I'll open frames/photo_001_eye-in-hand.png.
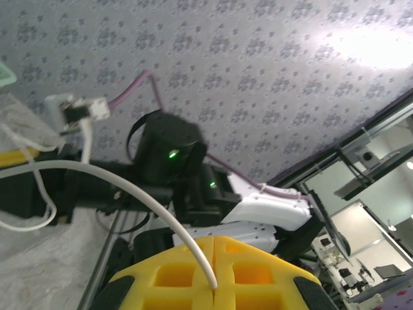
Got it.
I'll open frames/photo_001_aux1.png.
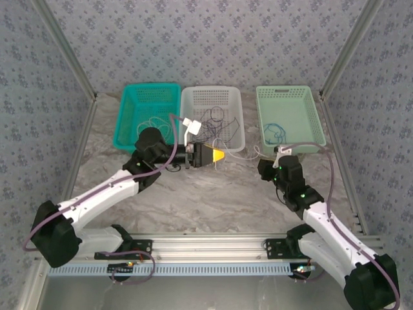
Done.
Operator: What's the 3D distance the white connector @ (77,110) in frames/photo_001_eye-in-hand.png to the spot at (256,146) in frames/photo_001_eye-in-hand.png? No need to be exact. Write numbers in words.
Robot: fifty-five centimetres
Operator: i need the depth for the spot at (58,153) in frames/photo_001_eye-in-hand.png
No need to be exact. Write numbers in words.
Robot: twenty-seven centimetres
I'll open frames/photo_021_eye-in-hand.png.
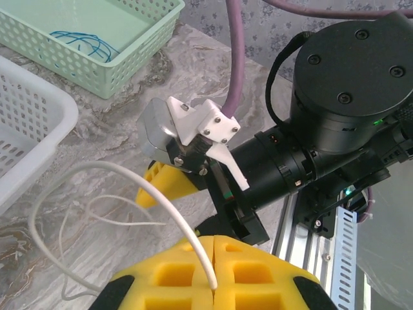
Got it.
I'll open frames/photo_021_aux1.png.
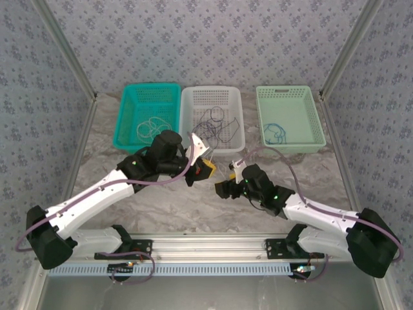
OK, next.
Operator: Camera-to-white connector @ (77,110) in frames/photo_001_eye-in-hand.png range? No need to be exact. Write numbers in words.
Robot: twenty-four centimetres
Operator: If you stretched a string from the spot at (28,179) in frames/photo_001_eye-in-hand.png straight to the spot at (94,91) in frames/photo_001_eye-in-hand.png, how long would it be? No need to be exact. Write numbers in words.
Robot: forty-five centimetres
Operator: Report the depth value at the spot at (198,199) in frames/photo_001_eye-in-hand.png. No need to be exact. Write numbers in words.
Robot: thirty-one centimetres
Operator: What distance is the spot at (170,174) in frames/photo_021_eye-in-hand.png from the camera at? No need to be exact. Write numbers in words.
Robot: twenty-four centimetres
